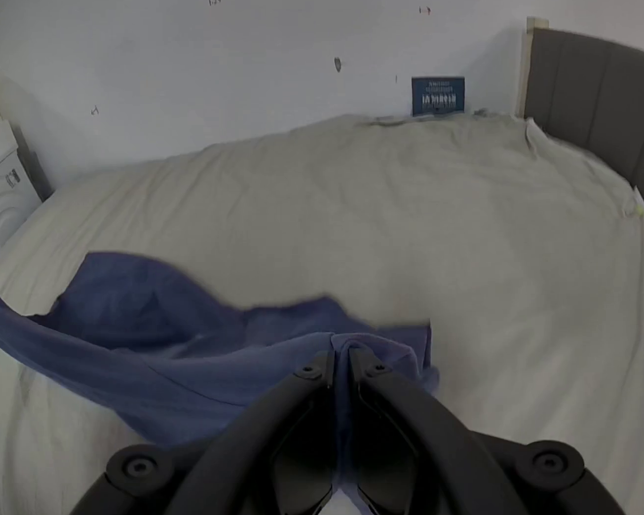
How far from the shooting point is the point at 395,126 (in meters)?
0.681

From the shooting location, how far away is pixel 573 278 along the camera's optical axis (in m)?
0.248

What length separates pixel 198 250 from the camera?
1.402ft

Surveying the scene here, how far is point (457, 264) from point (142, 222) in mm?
603

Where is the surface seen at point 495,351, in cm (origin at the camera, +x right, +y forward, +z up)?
(16.5, 22.9, -9.6)

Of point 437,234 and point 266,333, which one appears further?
point 437,234

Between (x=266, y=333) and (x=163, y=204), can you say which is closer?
(x=266, y=333)

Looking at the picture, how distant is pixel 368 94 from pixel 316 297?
71.5 cm

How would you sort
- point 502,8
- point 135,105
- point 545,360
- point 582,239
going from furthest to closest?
point 135,105, point 502,8, point 582,239, point 545,360

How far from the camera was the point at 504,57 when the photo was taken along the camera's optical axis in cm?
60.5

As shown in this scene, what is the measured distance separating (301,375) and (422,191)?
40.9 cm

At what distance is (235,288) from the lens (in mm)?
357

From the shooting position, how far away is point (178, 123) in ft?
2.765

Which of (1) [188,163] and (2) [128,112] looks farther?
(2) [128,112]

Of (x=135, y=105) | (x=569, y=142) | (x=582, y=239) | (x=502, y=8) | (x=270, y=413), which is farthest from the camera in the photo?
(x=135, y=105)

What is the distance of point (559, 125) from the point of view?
469 millimetres

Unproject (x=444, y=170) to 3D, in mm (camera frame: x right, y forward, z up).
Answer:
(223, 463, 158)

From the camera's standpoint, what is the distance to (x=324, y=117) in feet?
2.697

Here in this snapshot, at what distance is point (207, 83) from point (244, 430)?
98.0 cm

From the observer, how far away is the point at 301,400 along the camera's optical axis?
76 mm

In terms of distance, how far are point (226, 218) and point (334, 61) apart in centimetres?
59.0

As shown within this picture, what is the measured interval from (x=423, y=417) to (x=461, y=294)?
0.256m

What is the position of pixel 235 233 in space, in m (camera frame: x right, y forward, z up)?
(-0.142, 0.444, 0.038)
